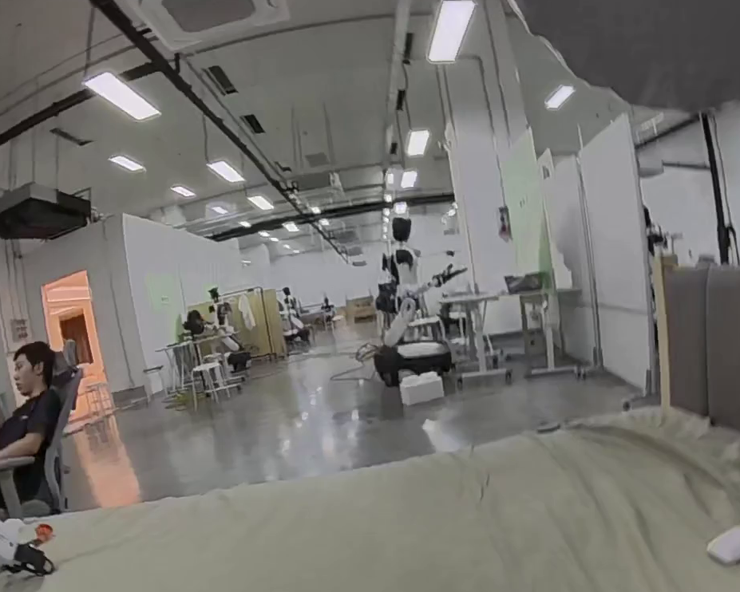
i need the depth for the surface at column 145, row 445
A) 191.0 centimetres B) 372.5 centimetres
B
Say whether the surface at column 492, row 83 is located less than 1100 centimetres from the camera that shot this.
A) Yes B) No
A
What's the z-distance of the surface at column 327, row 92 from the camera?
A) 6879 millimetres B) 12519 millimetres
A
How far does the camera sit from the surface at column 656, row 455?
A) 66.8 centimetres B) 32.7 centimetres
A
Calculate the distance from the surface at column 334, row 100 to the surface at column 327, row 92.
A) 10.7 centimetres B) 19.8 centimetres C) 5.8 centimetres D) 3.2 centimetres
B
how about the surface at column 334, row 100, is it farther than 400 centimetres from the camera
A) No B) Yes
B
